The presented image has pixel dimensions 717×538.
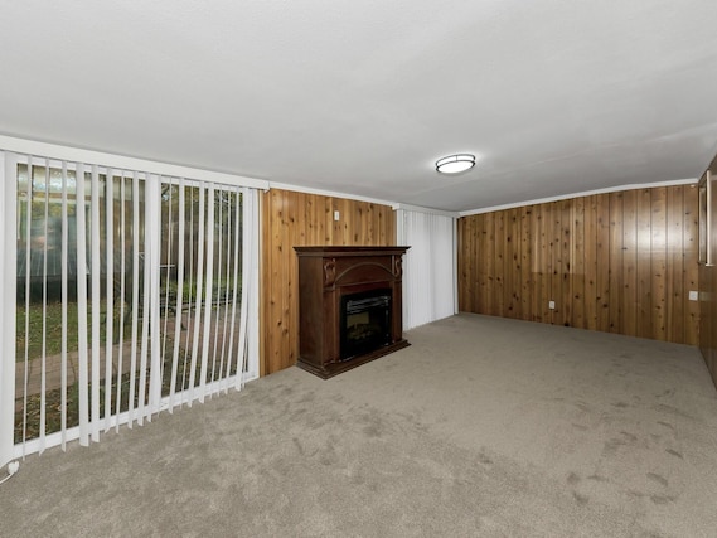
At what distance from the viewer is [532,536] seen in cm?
143

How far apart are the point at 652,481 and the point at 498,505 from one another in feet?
3.02

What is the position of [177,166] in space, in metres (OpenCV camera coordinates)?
(-1.59, -0.89, 2.64)

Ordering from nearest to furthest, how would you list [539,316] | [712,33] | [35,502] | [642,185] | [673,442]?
[712,33] → [35,502] → [673,442] → [642,185] → [539,316]

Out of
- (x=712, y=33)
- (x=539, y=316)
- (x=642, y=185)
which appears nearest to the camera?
(x=712, y=33)

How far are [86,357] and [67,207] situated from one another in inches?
43.6

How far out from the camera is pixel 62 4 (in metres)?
0.98

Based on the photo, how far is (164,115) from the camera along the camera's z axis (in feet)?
5.85

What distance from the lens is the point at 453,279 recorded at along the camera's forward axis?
6.54 metres

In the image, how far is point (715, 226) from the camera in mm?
2744

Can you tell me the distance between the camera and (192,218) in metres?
2.78

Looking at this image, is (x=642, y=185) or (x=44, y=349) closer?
(x=44, y=349)

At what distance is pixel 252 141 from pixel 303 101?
734 mm

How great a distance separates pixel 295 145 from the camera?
2.37 metres

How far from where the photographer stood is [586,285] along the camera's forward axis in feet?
16.2

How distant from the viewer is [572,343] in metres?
4.26

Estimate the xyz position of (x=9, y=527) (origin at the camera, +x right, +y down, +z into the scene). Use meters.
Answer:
(-1.75, 1.29, 1.50)

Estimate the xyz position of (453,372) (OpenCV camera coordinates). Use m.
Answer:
(1.03, 1.13, 3.38)

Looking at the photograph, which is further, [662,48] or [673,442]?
[673,442]

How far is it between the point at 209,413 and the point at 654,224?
19.3 ft

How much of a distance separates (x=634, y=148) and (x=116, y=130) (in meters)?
4.03

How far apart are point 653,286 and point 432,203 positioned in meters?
3.28

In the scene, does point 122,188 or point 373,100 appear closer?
point 373,100
